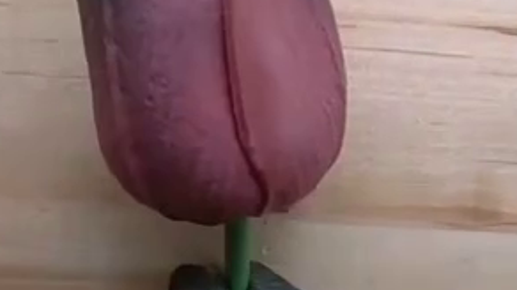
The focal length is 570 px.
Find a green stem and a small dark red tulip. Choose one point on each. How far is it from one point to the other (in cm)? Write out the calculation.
Green stem: at (243, 243), depth ≈ 9.2 cm
Small dark red tulip: at (208, 23), depth ≈ 7.1 cm
Gap in the image plane ≈ 3.0 cm
Depth gap = 9.2 - 7.1 = 2.1 cm
Straight-line distance = √(gap in the image plane² + depth gap²) = √(3.0² + 2.1²) = 3.7 cm
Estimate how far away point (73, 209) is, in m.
0.10
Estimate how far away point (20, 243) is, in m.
0.10
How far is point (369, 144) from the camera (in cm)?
9.7
